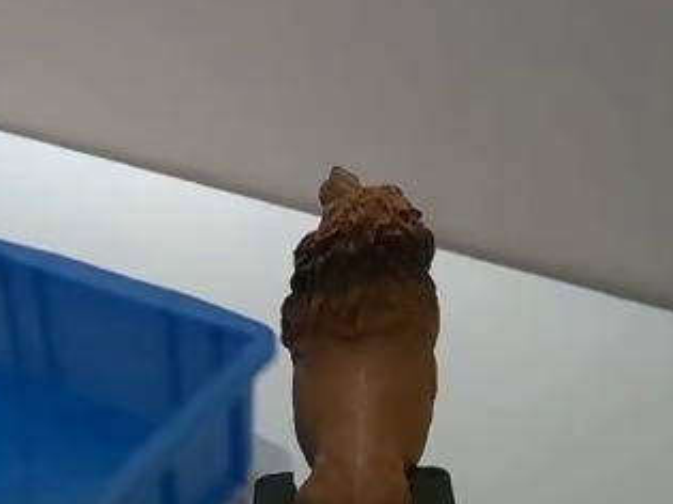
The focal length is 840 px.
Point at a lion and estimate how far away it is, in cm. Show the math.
Location: (360, 349)
Edges: (295, 419), (430, 419)
Size in pixels = 430 − 295 = 135 px
Physical size ≈ 2.7 cm
Distance = focal length × physical size / size in pixels = 840 × 2.7 / 135 = 16.8 cm
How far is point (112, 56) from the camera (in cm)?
61.8
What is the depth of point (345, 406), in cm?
16.2
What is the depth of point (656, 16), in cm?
44.9
